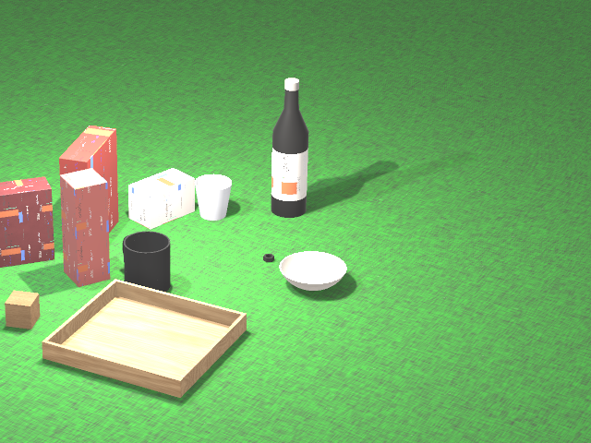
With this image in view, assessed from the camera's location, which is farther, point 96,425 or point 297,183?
point 297,183

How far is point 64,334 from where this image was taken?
10.216ft

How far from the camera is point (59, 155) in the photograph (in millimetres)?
3839

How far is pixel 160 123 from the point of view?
158.01 inches

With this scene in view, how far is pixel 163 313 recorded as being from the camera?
3222 mm

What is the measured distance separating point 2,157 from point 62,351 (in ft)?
2.951

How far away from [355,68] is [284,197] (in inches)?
34.18

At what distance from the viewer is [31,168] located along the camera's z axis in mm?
3776

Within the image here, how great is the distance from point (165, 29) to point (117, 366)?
174.7cm

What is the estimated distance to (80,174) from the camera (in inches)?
128.48

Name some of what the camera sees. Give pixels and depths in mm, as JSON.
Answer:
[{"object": "box", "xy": [85, 227], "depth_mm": 3256}]

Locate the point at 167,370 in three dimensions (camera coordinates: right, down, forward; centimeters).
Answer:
(-23.1, 26.9, 304.3)

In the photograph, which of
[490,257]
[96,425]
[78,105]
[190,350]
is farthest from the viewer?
[78,105]

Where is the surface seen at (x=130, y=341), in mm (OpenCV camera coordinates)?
(-306, 224, 3126)

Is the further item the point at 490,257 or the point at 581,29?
the point at 581,29

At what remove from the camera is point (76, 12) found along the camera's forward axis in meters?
4.660

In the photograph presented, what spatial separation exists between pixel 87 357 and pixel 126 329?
0.155 m

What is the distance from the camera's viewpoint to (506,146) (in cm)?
395.0
